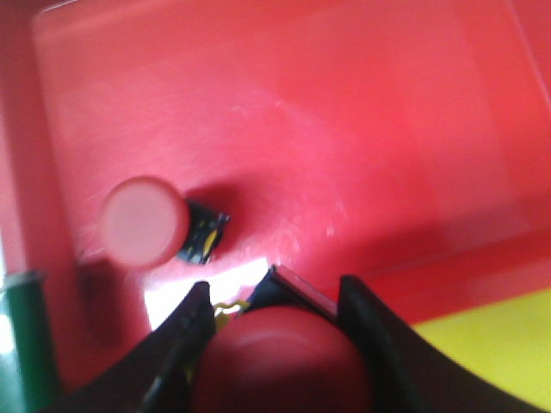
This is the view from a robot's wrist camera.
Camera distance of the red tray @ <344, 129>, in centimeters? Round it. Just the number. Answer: 25
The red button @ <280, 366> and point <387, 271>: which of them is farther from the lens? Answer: point <387, 271>
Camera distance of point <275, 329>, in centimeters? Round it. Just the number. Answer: 9
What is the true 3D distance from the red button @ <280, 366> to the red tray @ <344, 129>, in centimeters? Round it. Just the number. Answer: 18
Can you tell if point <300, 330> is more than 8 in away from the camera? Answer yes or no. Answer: no
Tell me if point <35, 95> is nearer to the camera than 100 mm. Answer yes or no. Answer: no
